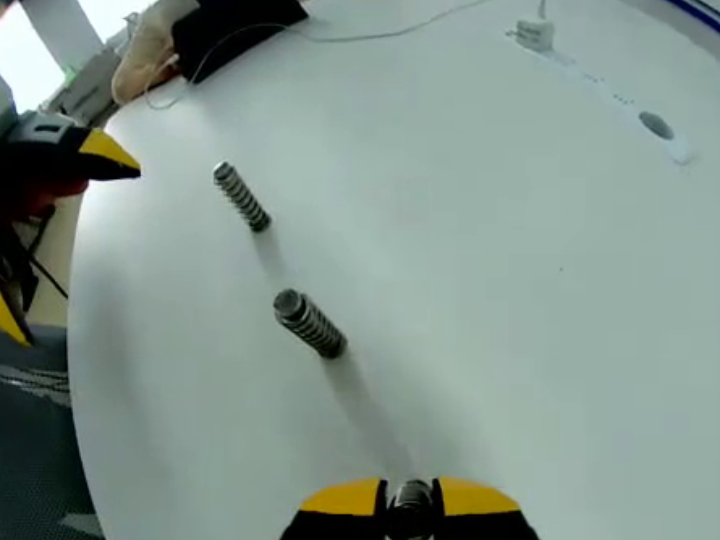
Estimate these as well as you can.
The spot at pixel (486, 120) is at a depth of 9.4 inches.
Looking at the spot at pixel (638, 178) and the spot at pixel (670, 301), what sits nearer the lens is the spot at pixel (670, 301).
The range from the camera to the spot at pixel (363, 372) is 6.5 inches.
The straight-line distance between the spot at pixel (338, 358) and the spot at pixel (670, 301) is 7.9 inches.
The camera sees the spot at pixel (338, 358) at a depth of 6.8 inches.
The distance between the lens and the spot at pixel (206, 367) is 7.4 inches.
The spot at pixel (486, 120) lies at a distance from the spot at pixel (363, 372) of about 8.3 inches.
Relative to the camera, the spot at pixel (578, 372) sits at a depth of 5.5 inches.
